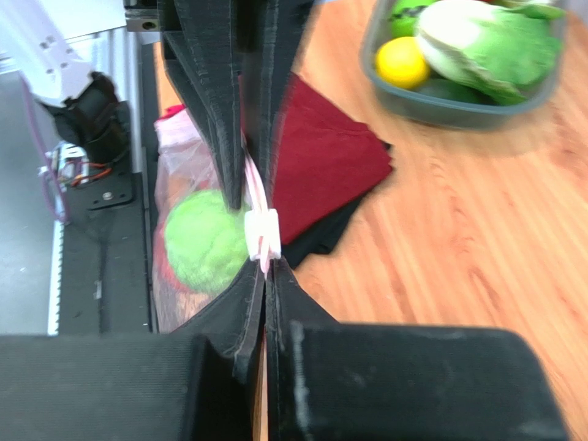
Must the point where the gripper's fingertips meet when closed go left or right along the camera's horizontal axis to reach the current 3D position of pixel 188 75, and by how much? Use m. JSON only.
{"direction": "left", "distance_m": 0.033}

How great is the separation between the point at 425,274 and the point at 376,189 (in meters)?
0.130

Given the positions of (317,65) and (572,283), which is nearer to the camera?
(572,283)

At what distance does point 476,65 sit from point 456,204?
0.576 feet

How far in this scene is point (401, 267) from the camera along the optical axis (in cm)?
49.5

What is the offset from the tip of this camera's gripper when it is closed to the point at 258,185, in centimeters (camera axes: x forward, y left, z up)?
(0.8, 0.2, 3.1)

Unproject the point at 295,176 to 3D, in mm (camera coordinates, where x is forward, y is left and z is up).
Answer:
(519, -1, 57)

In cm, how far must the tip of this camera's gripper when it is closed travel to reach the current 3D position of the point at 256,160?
4.4

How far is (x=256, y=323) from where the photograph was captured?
87 millimetres

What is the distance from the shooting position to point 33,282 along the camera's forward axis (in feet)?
1.652

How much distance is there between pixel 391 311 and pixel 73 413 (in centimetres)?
47.0

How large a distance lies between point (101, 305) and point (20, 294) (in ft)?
0.394

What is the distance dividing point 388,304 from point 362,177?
0.164m

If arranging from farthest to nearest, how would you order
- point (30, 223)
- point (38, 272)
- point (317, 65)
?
point (317, 65)
point (30, 223)
point (38, 272)

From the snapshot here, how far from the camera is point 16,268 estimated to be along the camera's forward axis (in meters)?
0.514

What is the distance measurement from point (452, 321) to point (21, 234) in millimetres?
586

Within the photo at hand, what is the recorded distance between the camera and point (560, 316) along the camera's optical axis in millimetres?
460

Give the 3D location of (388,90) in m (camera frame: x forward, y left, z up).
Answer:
(0.533, -0.124, 0.172)

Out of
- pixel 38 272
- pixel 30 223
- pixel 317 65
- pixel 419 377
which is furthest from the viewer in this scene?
pixel 317 65

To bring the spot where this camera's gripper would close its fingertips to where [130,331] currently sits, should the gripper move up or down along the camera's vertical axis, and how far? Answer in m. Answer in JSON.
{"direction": "down", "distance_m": 0.119}

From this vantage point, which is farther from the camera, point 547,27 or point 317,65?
point 317,65

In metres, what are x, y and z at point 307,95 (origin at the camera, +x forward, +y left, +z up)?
(0.589, -0.019, 0.186)

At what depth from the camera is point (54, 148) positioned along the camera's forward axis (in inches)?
23.79

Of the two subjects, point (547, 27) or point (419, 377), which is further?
point (547, 27)

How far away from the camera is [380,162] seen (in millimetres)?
532

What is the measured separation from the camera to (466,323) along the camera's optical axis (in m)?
0.462

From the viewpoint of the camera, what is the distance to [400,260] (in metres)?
0.499
